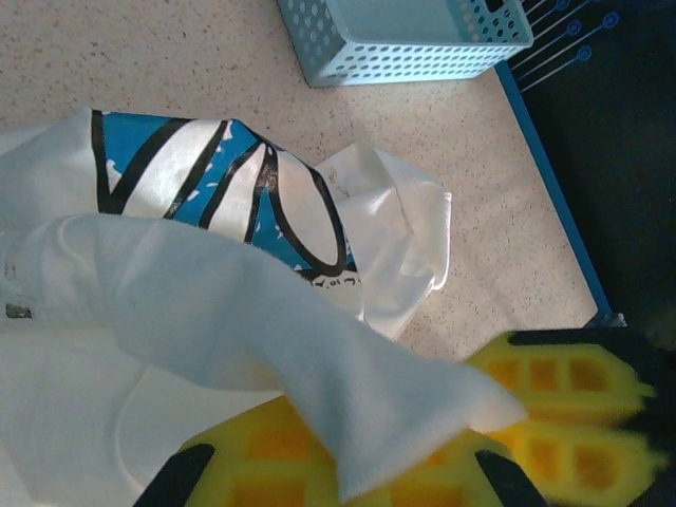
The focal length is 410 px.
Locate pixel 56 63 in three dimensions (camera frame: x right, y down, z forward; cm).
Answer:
(-20.2, -13.6, 29.1)

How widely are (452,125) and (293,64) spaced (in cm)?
21.5

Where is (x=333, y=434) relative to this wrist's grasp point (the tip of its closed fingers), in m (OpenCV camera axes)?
(-0.002, -0.004, -0.026)

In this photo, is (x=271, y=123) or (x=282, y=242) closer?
(x=282, y=242)

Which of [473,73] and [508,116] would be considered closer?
[473,73]

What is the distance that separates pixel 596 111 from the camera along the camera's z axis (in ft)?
1.806

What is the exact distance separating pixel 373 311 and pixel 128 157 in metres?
0.229

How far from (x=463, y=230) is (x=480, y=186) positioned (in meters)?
0.073

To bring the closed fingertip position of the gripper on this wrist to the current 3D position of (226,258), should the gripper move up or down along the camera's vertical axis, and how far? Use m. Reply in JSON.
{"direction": "up", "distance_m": 0.033}

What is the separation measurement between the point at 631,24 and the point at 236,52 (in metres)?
0.475

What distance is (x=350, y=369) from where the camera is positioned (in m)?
0.076

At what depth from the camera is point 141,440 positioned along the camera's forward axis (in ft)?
0.698

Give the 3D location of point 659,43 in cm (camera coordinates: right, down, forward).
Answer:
(37.9, -24.6, 48.0)

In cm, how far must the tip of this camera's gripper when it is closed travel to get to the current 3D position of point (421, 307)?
33.6

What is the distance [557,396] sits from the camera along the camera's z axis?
0.119 metres

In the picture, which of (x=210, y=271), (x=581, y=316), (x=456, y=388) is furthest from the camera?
(x=581, y=316)

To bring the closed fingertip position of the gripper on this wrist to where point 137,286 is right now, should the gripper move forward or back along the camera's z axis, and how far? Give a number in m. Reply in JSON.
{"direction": "forward", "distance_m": 0.022}

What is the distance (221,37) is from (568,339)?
36.9 centimetres

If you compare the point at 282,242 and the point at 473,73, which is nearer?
the point at 282,242

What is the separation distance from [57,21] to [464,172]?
0.416m

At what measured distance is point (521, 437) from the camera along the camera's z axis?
0.371 ft

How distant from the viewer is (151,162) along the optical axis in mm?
198

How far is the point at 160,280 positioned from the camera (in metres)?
0.113

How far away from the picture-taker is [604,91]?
536 mm

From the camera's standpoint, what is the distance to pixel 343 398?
2.85 inches

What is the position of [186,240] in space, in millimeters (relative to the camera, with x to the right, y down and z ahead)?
(-43, -4, 116)

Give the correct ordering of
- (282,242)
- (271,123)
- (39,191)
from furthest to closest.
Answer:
(271,123), (282,242), (39,191)
